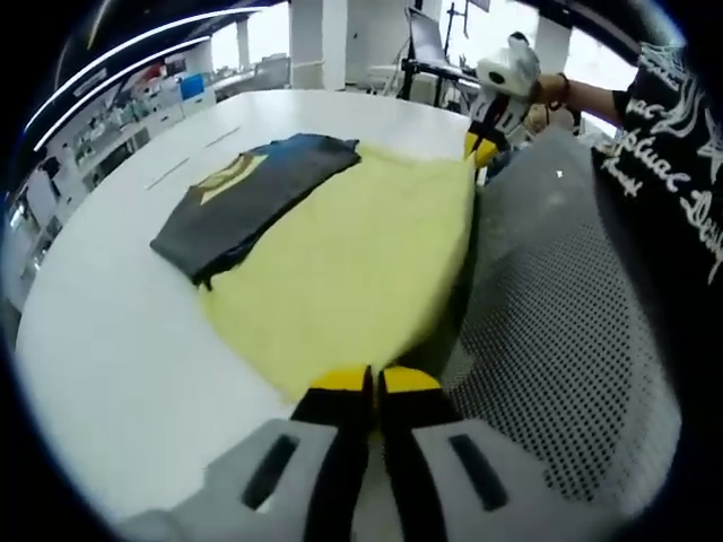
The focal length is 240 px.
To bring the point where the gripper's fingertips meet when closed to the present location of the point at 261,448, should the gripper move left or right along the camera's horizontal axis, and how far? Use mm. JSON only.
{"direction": "left", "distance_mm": 29}

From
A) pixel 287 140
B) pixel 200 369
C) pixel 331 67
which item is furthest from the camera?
pixel 331 67

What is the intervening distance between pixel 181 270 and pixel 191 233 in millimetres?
56

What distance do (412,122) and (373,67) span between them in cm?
206.2

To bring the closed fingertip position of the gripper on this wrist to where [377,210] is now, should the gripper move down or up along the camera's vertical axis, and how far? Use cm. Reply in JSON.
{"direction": "up", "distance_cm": 11.0}

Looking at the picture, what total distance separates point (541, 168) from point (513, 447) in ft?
0.762

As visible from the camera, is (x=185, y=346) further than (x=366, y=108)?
No

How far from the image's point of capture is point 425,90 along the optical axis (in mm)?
1813

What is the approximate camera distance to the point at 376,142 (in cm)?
39.7

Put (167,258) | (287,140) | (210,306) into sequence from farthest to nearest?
(287,140) → (167,258) → (210,306)

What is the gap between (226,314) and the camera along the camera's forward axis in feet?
0.590

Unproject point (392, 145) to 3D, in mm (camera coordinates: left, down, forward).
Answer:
(-38, -220, 396)

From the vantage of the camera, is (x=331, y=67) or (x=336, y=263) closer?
(x=336, y=263)

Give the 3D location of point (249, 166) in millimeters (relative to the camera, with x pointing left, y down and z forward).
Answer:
(200, -161, 329)

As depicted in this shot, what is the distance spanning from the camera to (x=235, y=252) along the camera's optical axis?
0.222 metres

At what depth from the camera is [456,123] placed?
532mm

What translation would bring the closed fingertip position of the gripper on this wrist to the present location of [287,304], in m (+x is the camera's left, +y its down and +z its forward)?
(0.067, -0.018, 0.063)

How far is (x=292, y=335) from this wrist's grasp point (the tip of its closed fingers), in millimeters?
77

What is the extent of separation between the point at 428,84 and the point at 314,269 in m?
2.355

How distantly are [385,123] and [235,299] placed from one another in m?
0.480

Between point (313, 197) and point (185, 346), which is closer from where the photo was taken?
point (185, 346)

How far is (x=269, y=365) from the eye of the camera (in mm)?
159

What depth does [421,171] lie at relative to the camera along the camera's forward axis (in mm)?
316

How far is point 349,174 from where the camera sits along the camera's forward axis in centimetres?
31.8

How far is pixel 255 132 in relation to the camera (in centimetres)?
44.6

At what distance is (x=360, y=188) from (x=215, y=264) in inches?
7.78

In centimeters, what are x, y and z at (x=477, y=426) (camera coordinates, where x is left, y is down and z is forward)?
(-3.2, 4.9, 5.5)
